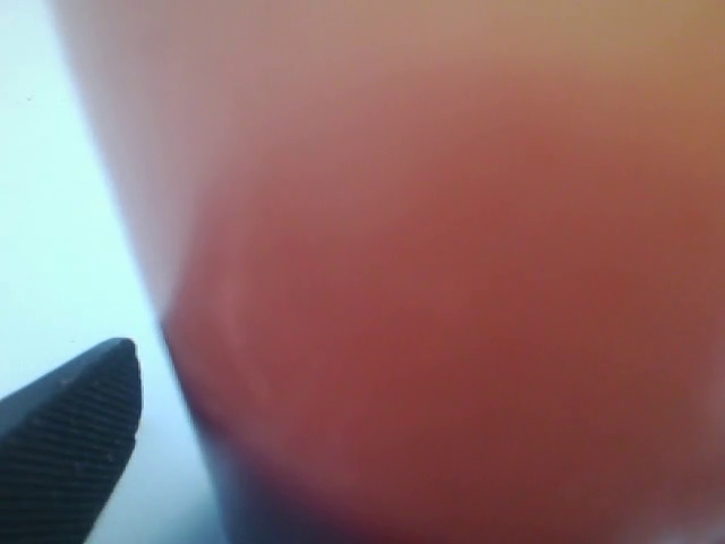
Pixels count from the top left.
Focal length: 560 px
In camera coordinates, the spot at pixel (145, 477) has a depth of 0.129 m.
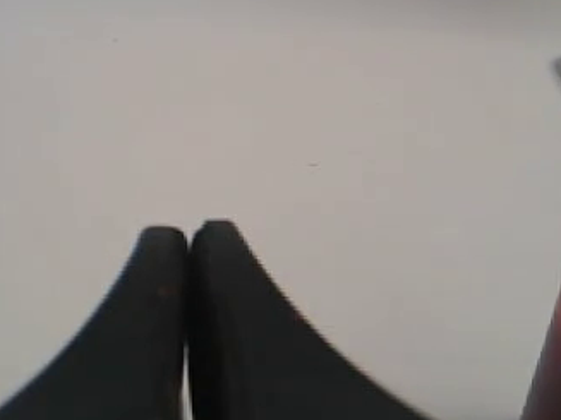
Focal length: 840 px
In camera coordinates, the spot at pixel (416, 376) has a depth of 0.384 m.
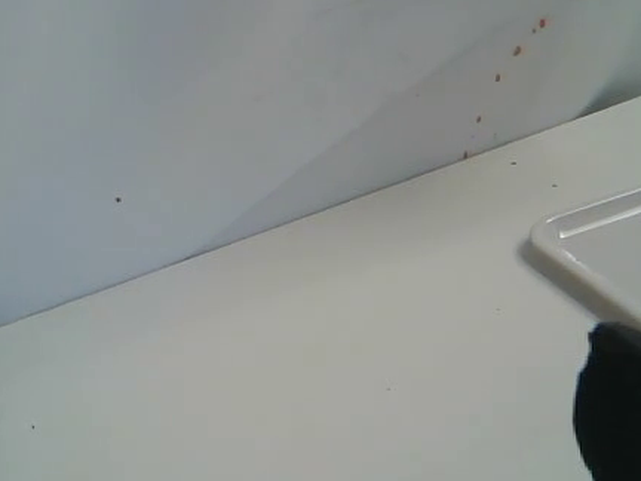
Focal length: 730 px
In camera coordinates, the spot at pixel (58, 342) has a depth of 0.451 m.
